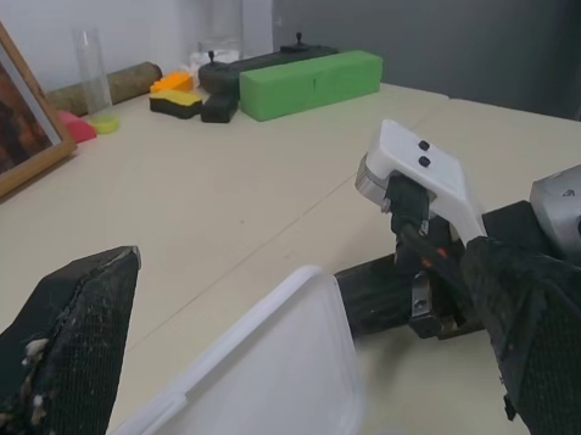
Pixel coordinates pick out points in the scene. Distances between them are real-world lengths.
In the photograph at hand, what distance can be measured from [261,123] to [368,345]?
39.9 cm

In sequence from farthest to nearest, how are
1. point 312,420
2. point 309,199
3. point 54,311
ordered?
point 309,199
point 312,420
point 54,311

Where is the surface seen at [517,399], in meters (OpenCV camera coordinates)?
(0.039, 0.031, 0.084)

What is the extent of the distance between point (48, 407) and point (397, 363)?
24.8cm

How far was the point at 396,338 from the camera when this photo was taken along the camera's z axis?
0.977ft

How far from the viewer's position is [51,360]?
6.1cm

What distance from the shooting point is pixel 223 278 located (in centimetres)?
35.3

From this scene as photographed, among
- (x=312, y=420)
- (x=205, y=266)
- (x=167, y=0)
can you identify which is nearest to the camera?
(x=312, y=420)

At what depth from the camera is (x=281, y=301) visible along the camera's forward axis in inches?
6.99

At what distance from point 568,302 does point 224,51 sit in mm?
773

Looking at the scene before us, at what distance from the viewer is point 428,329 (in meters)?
0.249

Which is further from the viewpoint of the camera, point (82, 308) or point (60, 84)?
point (60, 84)

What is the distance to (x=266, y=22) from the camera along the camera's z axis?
38.01 inches

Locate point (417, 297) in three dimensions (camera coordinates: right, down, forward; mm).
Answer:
(64, 41, 250)

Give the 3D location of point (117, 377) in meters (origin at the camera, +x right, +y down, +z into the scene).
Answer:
(-0.031, 0.029, 0.086)

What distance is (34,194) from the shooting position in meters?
0.476

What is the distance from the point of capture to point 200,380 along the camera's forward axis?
0.148 meters

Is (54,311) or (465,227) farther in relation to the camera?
(465,227)

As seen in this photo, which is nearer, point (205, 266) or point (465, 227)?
point (465, 227)

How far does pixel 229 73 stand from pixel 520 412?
654 mm

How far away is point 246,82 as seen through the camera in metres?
0.628

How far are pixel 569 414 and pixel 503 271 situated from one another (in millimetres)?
26

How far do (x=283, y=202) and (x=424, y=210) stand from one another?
0.241 meters
